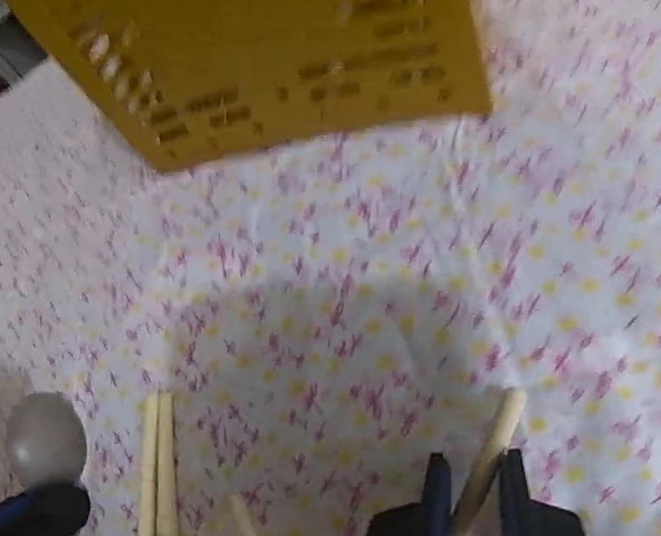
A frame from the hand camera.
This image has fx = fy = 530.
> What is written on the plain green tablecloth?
The cloth isn't plain green; it is a pale cloth with a pink and yellow pattern, and no writing is visible on it.
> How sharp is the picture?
Somewhat blurry and soft
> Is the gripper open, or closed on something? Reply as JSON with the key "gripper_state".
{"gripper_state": "closed on a pale stick"}
> Give me the range from the camera to the grey spoon at <47, 438>. Measure in cm. Round it.
18
> Say the depth of the spot at <408, 20>. Measure in cm. Round it.
15
